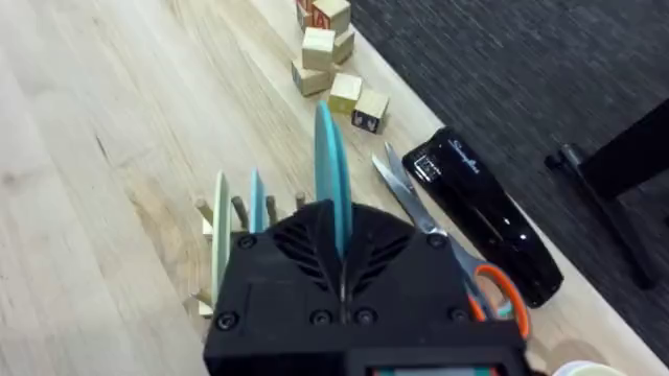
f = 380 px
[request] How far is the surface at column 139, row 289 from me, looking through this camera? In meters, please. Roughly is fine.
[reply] Close to 0.33m.
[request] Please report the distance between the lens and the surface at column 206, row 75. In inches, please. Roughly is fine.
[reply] 17in, roughly.
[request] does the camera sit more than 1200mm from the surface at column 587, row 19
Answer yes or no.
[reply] Yes
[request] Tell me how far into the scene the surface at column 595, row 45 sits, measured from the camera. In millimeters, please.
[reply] The depth is 1717mm.
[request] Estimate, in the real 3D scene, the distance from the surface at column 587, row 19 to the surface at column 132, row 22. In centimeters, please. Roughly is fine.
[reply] About 203cm.
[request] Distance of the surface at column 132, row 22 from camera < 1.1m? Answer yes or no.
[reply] Yes
